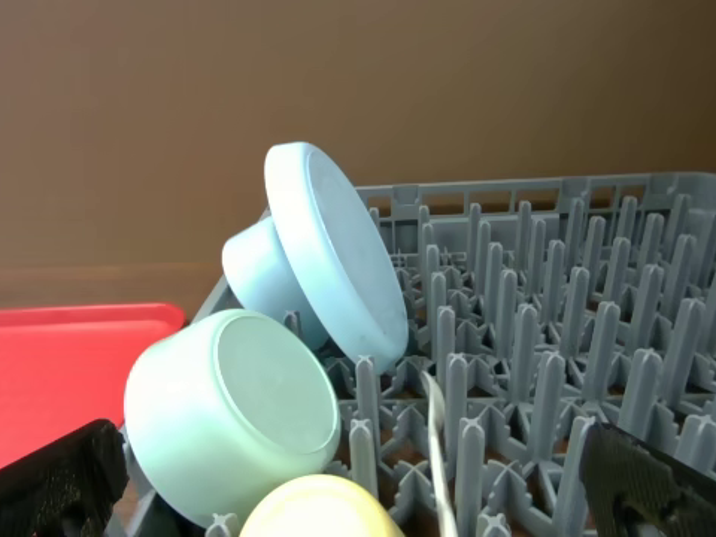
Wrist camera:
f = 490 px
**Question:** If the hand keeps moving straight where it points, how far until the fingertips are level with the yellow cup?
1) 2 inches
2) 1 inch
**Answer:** 1

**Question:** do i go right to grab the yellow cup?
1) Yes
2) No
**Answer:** 2

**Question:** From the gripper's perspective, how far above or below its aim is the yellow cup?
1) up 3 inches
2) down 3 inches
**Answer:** 2

